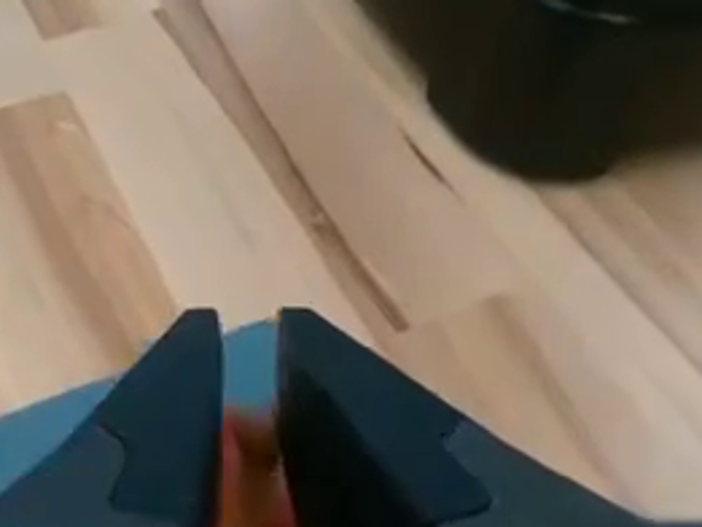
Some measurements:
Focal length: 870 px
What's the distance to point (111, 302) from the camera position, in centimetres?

About 22.9 cm.

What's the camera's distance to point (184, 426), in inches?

About 2.9 in.

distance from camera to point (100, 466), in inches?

About 2.5 in.

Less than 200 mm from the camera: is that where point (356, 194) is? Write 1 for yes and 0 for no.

0

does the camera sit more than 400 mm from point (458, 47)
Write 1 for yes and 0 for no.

0

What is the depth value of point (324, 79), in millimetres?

About 294 mm.

